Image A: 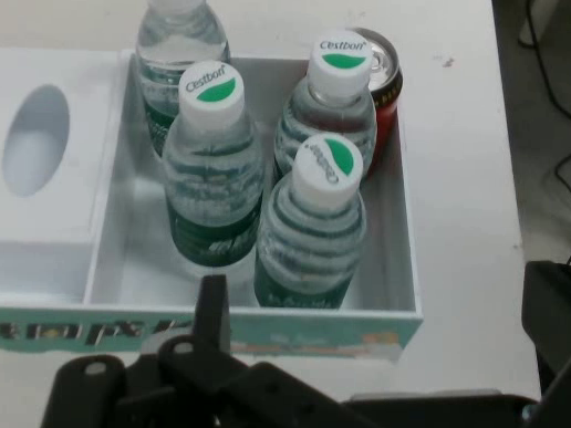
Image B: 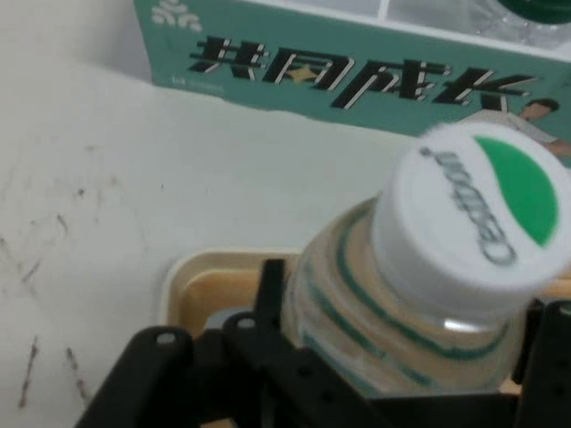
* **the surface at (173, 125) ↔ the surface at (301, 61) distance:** 76 millimetres
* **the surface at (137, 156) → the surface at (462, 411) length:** 241 millimetres
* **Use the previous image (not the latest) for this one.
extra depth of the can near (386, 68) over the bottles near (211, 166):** 80 millimetres
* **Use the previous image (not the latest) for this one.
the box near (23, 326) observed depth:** 400 millimetres
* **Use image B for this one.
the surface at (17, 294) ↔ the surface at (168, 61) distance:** 126 millimetres
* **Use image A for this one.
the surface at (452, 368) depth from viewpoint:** 455 millimetres
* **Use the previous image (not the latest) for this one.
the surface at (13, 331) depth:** 408 millimetres
